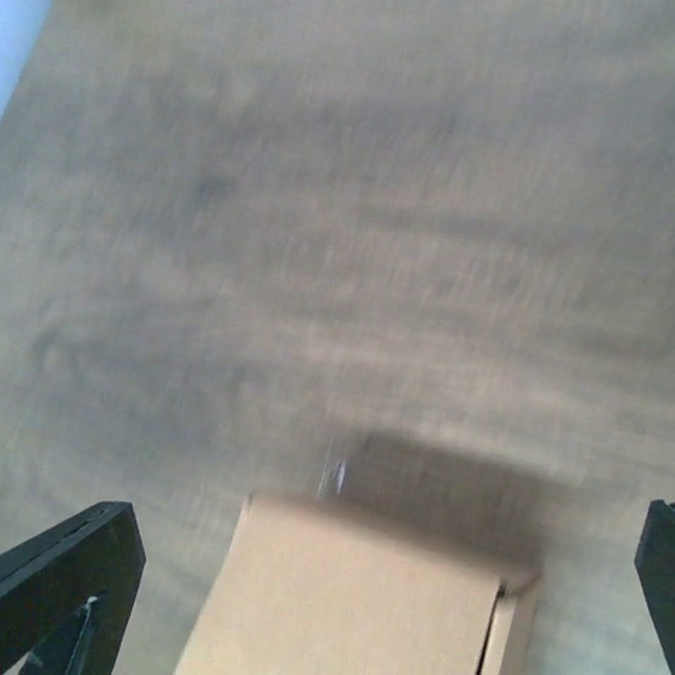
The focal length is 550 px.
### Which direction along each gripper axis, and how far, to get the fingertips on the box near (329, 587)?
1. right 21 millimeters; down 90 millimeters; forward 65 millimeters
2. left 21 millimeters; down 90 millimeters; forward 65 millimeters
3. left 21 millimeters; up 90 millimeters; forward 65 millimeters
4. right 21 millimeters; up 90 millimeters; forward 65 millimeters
2

